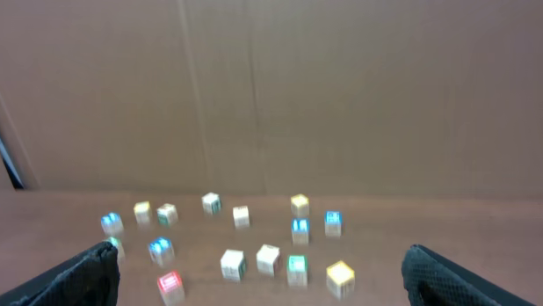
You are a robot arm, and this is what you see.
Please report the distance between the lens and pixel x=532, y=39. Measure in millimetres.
492
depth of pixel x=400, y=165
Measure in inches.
24.3
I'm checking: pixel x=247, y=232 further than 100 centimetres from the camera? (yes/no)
no
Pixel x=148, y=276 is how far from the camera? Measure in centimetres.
48.1
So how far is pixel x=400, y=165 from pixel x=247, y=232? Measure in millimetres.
355
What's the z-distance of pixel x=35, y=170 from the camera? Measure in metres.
0.907
